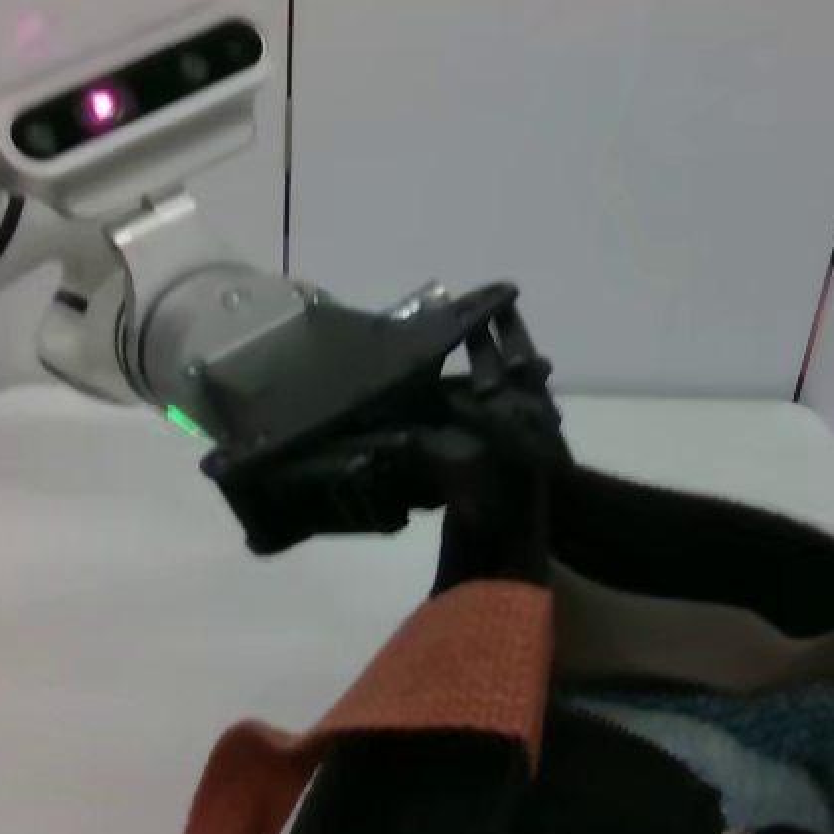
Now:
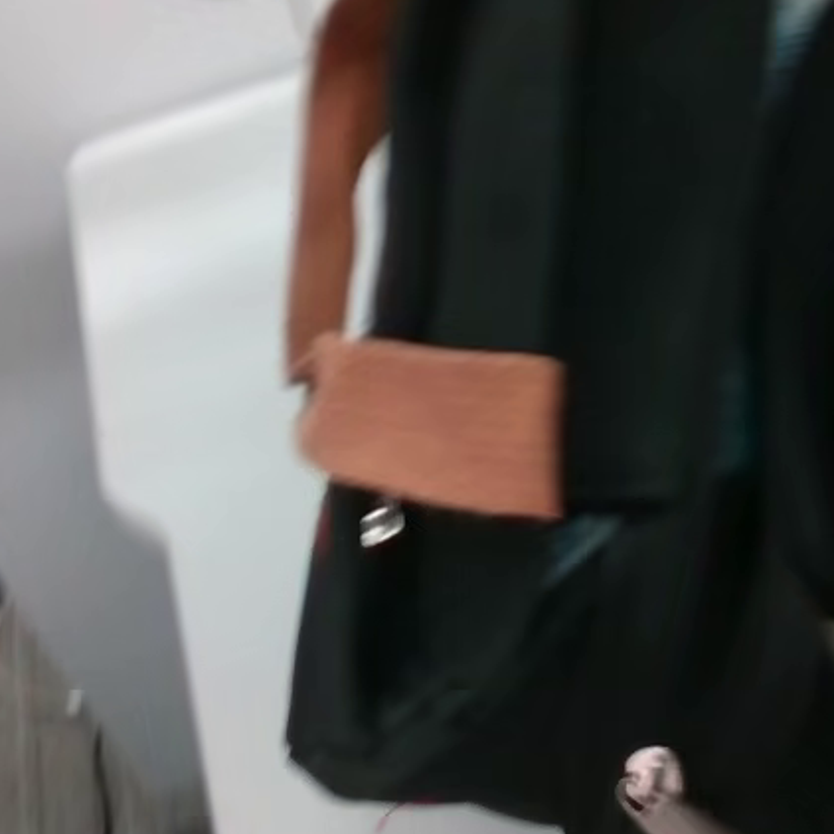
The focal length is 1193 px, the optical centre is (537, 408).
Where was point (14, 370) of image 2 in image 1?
out of view
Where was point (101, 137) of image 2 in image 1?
[40, 382]
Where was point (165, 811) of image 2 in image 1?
out of view
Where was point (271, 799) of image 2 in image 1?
out of view
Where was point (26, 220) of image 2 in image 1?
out of view
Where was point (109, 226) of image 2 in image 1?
out of view
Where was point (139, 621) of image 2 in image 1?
out of view
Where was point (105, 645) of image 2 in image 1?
out of view
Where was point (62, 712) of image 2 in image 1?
out of view
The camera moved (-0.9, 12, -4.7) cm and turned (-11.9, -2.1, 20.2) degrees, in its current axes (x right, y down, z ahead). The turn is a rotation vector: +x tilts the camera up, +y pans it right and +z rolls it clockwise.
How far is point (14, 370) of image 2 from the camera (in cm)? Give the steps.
In image 1: out of view, so can't triangulate
Depth by eye ≈ 93.0 cm
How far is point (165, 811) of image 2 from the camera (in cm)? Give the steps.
In image 1: out of view, so can't triangulate
Depth by eye ≈ 132.9 cm
